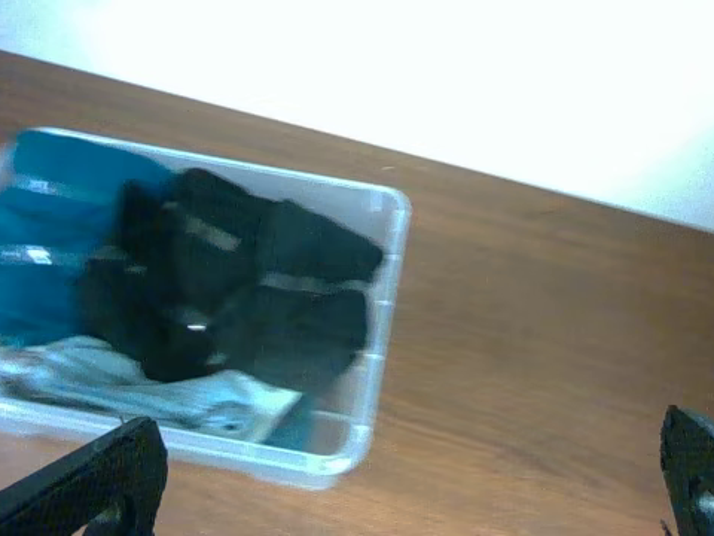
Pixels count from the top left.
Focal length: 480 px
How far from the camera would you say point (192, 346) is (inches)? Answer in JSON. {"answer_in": 15.4}
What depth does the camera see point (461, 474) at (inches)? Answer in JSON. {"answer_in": 17.6}
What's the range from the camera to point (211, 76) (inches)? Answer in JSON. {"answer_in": 29.7}
